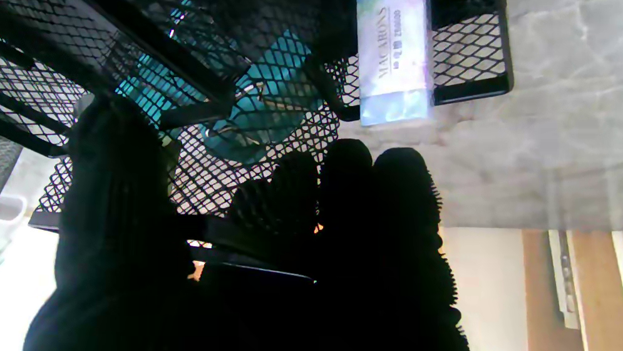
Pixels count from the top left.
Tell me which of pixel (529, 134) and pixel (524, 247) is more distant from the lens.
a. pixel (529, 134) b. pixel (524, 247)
b.
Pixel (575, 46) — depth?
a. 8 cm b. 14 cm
b.
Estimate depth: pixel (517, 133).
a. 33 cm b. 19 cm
b.
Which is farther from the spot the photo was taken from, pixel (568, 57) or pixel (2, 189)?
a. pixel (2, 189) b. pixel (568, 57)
a.
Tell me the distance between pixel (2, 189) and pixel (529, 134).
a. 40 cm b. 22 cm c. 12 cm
a.
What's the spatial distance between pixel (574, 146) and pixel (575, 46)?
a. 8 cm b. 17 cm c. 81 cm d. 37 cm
a.
